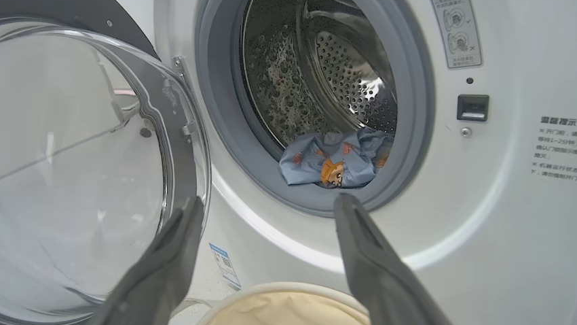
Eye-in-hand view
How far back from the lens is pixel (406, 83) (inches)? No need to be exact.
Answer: 12 in.
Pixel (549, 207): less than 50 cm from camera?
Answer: Yes.
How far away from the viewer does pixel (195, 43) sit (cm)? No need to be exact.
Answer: 45 cm.
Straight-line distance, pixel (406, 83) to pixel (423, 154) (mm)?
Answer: 71 mm.
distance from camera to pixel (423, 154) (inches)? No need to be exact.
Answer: 13 in.
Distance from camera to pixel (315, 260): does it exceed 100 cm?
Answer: No.
